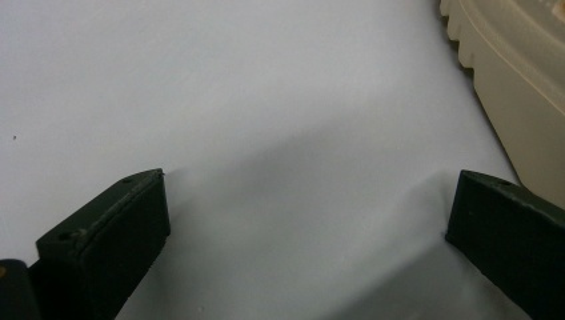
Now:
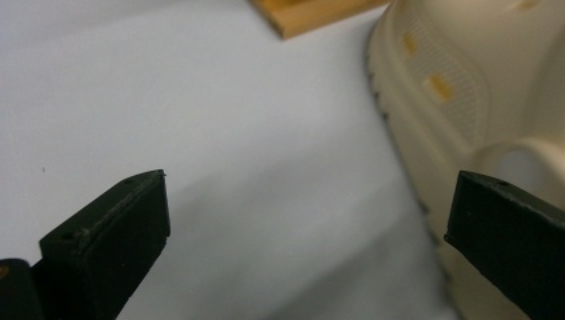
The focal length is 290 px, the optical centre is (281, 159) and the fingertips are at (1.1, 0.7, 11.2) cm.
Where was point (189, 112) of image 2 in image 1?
[202, 66]
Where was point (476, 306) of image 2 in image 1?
out of view
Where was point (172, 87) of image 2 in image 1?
[181, 34]
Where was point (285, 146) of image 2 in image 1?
[329, 112]
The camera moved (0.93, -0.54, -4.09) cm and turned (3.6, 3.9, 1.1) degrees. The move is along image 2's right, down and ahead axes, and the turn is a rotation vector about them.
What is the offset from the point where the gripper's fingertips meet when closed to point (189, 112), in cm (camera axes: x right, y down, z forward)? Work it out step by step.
In image 1: (202, 66)
Lens distortion: small
Corrected for the turn = (202, 66) rotated by (-3.6, -3.9, -1.1) degrees = (180, 86)
Disparity in y = 86 - 112 = -26 px
Pixels from centre = 86 - 159 = -73 px
Depth = (focal length * move down - pixels from centre * move ahead) / disparity = (290 * (-0.54) - (-73) * (-4.09)) / (-26) = (-156.6 - 298.57) / (-26) = -455.17 / (-26) = 17.5 cm
Right of the camera = (x - centre x) * depth / focal length = (189 - 281) * 17.5 / 290 = -5.6 cm
Down from the camera = (y - centre y) * depth / focal length = (112 - 159) * 17.5 / 290 = -2.8 cm
From the fingertips = (right, down, depth) - fingertips = (-5.6, -2.8, 17.5) - (1.1, 0.7, 11.2) = (-6.7, -3.5, 6.3) cm
Would closing now pinch that exact spot? no
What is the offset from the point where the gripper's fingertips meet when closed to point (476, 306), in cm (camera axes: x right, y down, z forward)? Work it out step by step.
In image 1: out of view, so can't triangulate
Depth by eye: about 11.0 cm
Right of the camera = (x - centre x) * depth / focal length = (476 - 281) * 11.0 / 290 = 7.4 cm
Down from the camera = (y - centre y) * depth / focal length = (306 - 159) * 11.0 / 290 = 5.6 cm
From the fingertips = (right, down, depth) - fingertips = (7.4, 5.6, 11.0) - (1.1, 0.7, 11.2) = (6.3, 4.9, -0.2) cm
Would closing now pinch that exact spot? no
